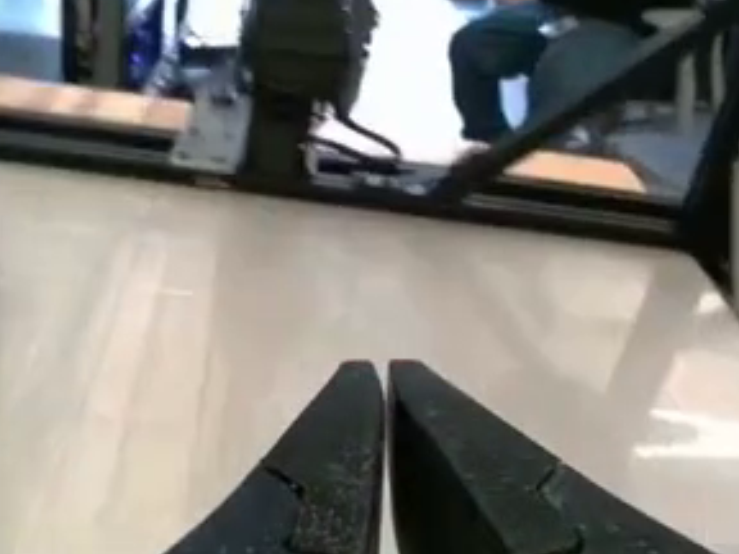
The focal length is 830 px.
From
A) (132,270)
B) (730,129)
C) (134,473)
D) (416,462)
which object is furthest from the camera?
(730,129)

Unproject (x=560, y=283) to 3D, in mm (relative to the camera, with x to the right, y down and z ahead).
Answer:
(148, 5, 667)

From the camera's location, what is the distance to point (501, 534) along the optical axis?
2.53 inches

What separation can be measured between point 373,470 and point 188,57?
2.86 metres

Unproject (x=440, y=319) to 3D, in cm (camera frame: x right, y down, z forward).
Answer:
(4.8, 2.9, 59.0)

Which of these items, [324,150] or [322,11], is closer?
[322,11]

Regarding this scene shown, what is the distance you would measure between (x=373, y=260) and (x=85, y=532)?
1.066ft

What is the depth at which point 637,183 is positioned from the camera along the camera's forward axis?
81.0 cm

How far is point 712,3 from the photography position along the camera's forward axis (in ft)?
2.16

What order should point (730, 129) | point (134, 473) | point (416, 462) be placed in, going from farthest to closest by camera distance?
point (730, 129), point (134, 473), point (416, 462)

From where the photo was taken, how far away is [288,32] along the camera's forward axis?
2.027 ft

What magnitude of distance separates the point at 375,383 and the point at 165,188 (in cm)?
61.5

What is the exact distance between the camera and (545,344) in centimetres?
59.0

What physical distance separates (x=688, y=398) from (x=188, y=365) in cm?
32.7

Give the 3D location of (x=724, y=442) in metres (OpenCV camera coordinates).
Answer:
(0.218, 0.102, 0.532)

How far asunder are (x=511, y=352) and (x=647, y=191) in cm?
30.7

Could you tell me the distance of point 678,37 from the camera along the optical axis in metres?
0.67

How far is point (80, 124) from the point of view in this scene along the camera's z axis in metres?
0.72

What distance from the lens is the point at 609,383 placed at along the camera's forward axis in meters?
0.56

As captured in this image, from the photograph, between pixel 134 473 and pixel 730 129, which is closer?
pixel 134 473

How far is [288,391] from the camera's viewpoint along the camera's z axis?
493 millimetres

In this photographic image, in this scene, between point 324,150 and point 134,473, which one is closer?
point 134,473

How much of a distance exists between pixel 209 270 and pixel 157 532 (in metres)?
0.24
